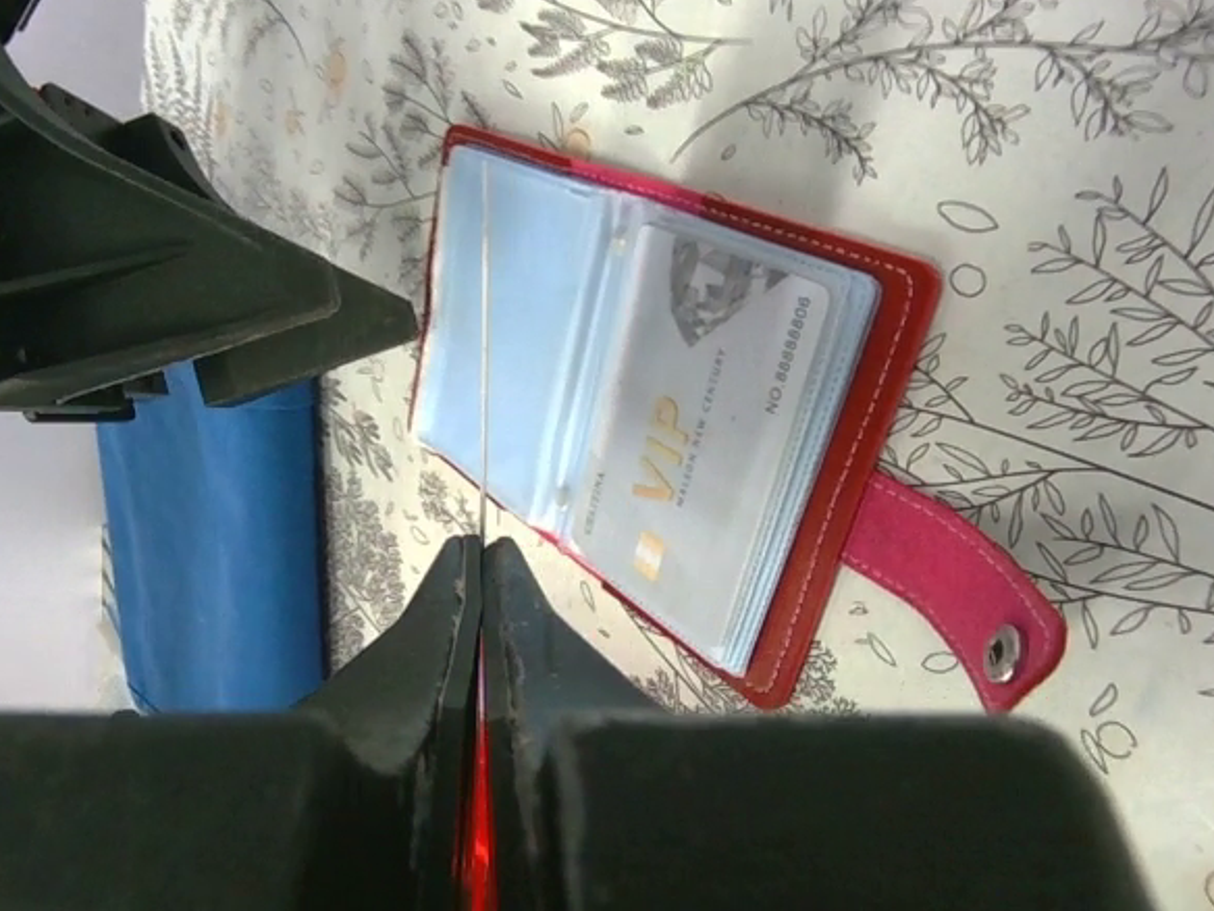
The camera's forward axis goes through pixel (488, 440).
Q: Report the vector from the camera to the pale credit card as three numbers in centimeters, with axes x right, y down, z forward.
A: [4.9, -1.1, 19.9]
